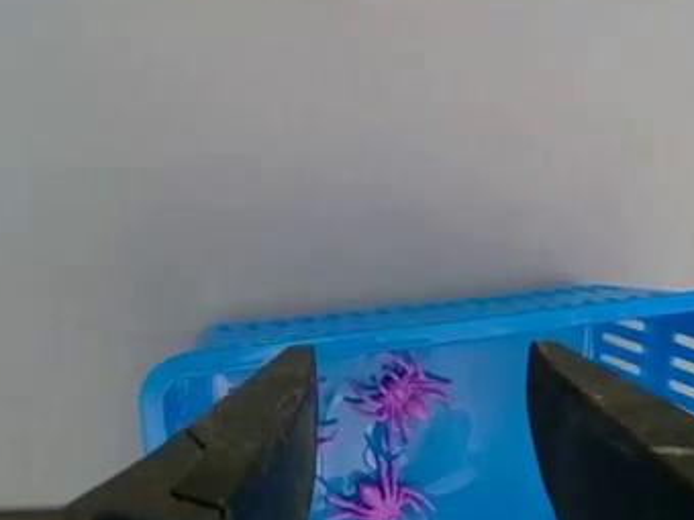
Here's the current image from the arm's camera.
How much farther forward along the gripper's pointing direction is the blue slotted tray located at [686, 347] than the fingertips? (Unit: metres)
=> 0.069 meters
left or right to line up w/ the blue slotted tray located at [686, 347]?
=> Right
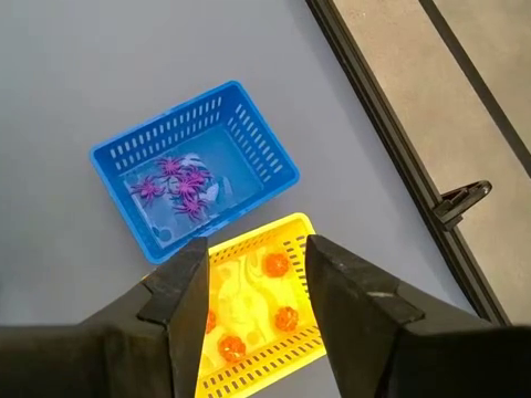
How much farther forward along the gripper's pointing direction is the yellow tray located at [251, 333] than the fingertips? (Unit: metres)
=> 0.170 meters
